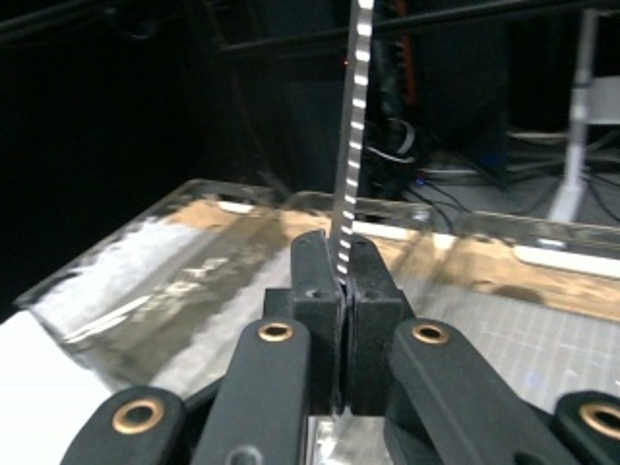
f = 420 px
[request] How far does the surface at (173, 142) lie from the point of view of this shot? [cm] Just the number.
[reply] 125.1
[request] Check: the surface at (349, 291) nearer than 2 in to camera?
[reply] No
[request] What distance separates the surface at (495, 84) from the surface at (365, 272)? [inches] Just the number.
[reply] 53.8
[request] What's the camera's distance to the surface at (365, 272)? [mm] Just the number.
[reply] 88
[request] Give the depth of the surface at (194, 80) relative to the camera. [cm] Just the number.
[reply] 129.6
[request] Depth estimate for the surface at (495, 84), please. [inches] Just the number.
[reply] 49.8
